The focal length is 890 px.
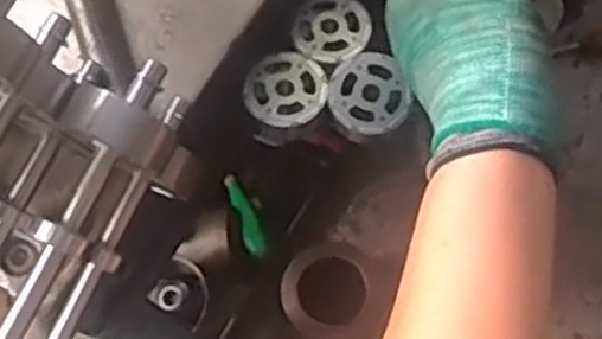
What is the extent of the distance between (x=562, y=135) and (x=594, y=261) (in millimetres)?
141

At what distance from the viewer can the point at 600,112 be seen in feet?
3.116

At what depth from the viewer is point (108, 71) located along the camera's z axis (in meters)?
0.489

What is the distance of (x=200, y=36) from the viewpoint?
51.8 cm

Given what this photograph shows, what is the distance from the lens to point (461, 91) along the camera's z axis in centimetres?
40.6

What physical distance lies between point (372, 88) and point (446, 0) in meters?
0.123

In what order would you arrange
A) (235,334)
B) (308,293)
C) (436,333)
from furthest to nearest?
(235,334) > (308,293) > (436,333)

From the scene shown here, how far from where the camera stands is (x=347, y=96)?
0.543m

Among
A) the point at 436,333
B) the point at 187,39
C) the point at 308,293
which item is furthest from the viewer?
the point at 308,293

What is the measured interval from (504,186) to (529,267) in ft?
0.121

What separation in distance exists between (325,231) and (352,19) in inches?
14.99

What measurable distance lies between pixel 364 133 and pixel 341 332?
287 millimetres

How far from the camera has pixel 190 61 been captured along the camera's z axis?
510 mm

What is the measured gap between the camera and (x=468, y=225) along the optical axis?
1.267 feet

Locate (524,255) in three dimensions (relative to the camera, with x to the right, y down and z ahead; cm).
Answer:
(9.7, 3.7, 38.1)

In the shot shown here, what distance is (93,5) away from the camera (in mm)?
509

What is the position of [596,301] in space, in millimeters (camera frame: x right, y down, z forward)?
(301, 135, 890)

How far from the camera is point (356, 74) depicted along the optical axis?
546mm

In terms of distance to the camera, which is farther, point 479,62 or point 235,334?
point 235,334

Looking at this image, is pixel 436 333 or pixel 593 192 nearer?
pixel 436 333

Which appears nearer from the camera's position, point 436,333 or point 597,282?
point 436,333

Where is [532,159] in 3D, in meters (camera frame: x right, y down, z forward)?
(0.104, -0.005, 0.395)
